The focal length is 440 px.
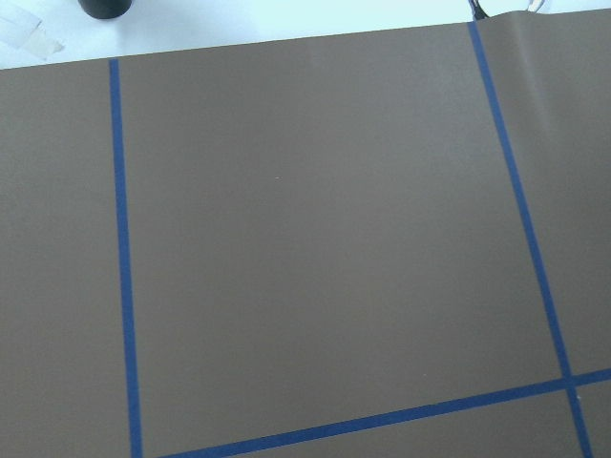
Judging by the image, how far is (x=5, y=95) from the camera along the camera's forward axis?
0.457 meters

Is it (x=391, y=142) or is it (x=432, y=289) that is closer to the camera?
(x=432, y=289)

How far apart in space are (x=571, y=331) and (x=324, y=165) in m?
0.297

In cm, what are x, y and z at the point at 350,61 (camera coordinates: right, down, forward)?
(5.0, -18.9, 49.3)

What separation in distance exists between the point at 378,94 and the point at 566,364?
0.334 m

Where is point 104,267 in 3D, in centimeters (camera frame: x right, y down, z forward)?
(-19.2, 3.5, 42.3)

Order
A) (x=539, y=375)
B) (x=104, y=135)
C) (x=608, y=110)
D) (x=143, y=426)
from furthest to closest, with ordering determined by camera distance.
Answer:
(x=608, y=110)
(x=104, y=135)
(x=539, y=375)
(x=143, y=426)

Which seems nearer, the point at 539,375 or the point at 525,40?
the point at 539,375

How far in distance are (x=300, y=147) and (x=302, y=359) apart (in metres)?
0.214

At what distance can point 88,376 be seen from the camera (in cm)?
39.9

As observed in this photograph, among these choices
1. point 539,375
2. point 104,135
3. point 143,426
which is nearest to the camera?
point 143,426

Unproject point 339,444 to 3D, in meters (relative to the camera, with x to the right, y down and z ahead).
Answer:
(0.031, 0.193, 0.400)

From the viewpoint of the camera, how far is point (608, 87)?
508 mm

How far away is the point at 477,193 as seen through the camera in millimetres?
466

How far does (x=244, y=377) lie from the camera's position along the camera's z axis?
408 millimetres

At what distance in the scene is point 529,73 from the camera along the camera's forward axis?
1.657 feet

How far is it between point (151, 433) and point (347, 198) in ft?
0.936

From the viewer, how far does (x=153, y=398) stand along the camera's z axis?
1.308 ft

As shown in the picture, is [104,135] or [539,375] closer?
[539,375]

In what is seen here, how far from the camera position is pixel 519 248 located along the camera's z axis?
45.5 centimetres

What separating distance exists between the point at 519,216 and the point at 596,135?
0.139m

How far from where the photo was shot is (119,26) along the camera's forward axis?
0.596m

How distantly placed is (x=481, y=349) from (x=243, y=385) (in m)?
0.229
